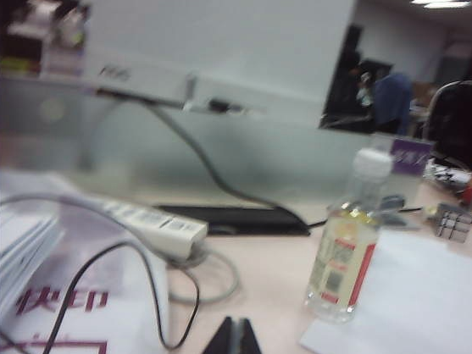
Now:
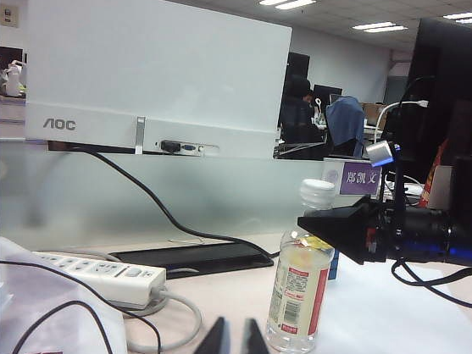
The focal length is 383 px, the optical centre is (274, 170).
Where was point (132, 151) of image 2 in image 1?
[180, 107]
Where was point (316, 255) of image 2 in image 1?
[364, 229]
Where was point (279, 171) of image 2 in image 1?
[325, 141]
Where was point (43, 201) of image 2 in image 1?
[95, 147]
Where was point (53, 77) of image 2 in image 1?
[111, 25]
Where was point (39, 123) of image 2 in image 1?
[95, 71]
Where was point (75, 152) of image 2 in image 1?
[129, 101]
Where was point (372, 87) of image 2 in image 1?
[424, 66]
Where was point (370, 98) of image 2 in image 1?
[421, 78]
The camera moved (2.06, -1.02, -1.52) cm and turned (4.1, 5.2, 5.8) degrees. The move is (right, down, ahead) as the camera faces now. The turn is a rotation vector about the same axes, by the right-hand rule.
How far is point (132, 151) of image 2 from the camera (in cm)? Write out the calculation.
Same point in image 1: (180, 107)
Lens distortion: small
Corrected for the turn = (180, 107) rotated by (-4.1, -5.2, -5.8) degrees = (139, 145)
Disparity in x = 139 - 132 = 7 px, too small to triangulate
Estimated depth ~ 84.4 cm
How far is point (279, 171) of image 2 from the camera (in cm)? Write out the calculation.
Same point in image 1: (325, 141)
Lens distortion: small
Corrected for the turn = (325, 141) rotated by (-4.1, -5.2, -5.8) degrees = (288, 165)
Disparity in x = 288 - 279 = 9 px, too small to triangulate
Estimated depth ~ 82.4 cm
